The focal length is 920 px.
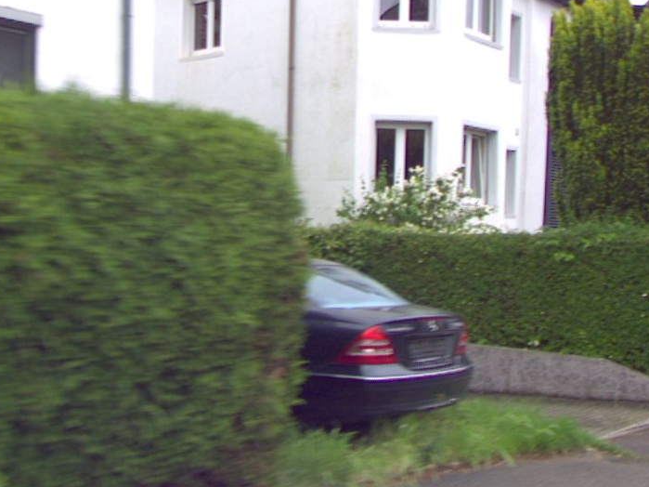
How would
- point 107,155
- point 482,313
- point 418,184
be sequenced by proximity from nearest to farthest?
point 107,155 → point 482,313 → point 418,184

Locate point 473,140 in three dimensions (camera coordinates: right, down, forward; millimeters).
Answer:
(2762, -1893, 18457)

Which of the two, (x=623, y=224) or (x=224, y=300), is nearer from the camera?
(x=224, y=300)

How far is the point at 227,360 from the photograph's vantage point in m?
4.81

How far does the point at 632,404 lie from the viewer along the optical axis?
34.5ft

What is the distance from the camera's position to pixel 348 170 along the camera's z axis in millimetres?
17327

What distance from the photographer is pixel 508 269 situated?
1204cm

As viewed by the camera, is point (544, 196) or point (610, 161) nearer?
point (610, 161)

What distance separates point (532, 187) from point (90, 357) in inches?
790

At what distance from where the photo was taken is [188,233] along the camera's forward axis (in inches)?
173

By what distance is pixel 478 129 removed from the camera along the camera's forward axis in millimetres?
18629

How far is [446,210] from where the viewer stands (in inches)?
665

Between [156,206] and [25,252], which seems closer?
[25,252]

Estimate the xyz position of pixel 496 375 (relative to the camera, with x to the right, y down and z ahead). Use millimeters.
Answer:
(2080, 1576, 11972)

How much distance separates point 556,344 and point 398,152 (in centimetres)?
650

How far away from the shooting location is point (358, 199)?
17233 millimetres

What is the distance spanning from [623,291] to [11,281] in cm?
898

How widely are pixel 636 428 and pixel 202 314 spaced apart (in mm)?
5665

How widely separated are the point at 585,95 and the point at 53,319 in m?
9.20

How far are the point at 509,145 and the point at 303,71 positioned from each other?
260 inches

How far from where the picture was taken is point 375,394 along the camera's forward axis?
21.6 ft

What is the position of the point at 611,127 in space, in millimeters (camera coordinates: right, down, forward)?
(3261, -1293, 11463)

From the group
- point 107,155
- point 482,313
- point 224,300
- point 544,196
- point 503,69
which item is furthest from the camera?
point 544,196
